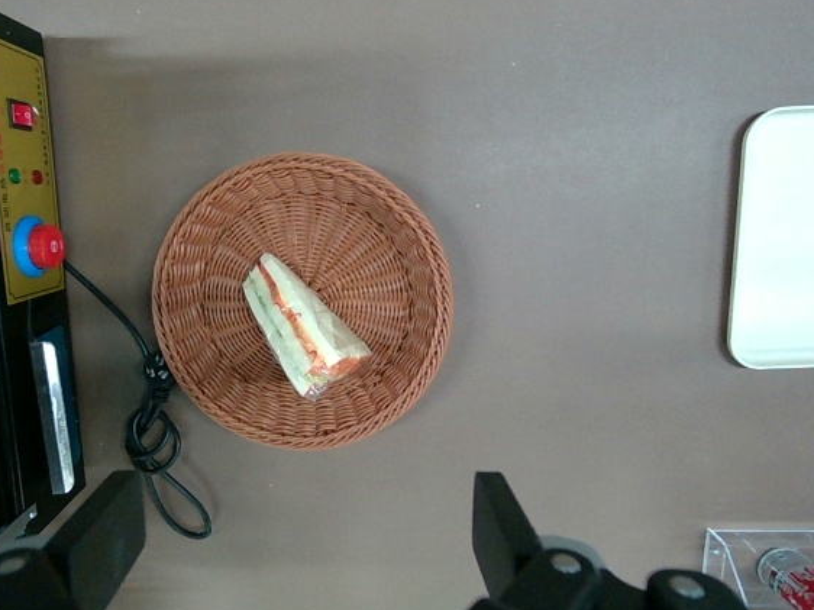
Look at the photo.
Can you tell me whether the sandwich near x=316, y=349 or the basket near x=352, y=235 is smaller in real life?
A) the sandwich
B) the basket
A

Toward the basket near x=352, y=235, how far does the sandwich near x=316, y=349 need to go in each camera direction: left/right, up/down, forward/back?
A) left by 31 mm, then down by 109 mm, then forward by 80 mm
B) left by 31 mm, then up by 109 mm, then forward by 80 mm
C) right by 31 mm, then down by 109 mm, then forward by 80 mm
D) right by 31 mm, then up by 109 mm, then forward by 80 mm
D

